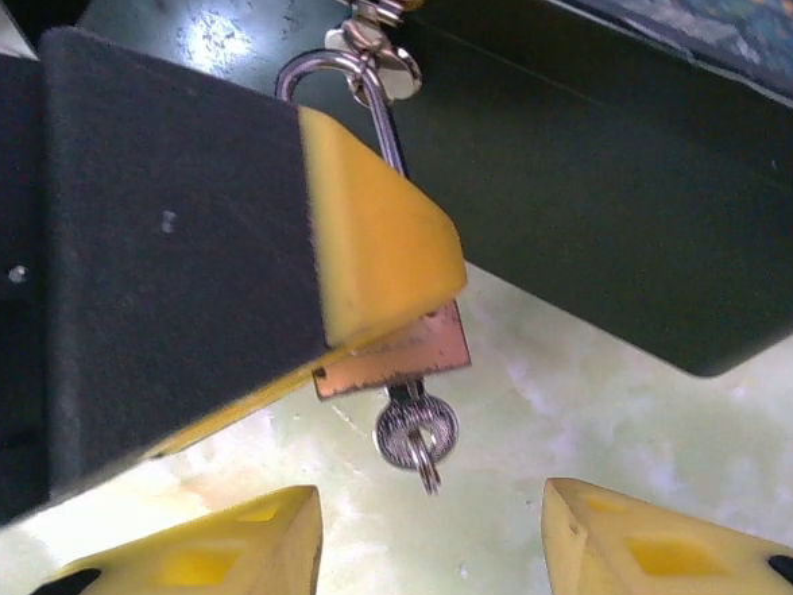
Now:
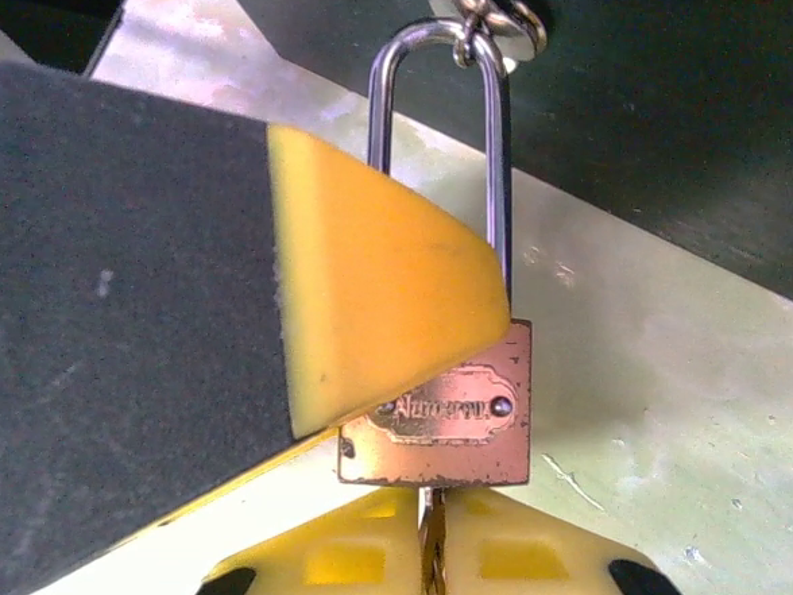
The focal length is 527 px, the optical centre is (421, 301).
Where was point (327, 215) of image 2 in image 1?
moved
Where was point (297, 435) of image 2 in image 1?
moved
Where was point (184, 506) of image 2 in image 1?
moved
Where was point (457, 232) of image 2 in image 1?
moved
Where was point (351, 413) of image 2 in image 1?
moved
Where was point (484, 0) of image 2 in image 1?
moved
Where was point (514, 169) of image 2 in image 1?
hidden
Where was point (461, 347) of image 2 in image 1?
moved
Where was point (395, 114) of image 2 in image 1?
hidden
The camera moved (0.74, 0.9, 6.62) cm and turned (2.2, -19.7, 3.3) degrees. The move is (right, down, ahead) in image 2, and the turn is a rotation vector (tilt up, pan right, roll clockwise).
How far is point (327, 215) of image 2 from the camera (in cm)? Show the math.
Same point in image 1: it moved, so can't triangulate
Depth: about 5.7 cm
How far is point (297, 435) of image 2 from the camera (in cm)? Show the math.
Same point in image 1: it moved, so can't triangulate
Depth: about 5.2 cm
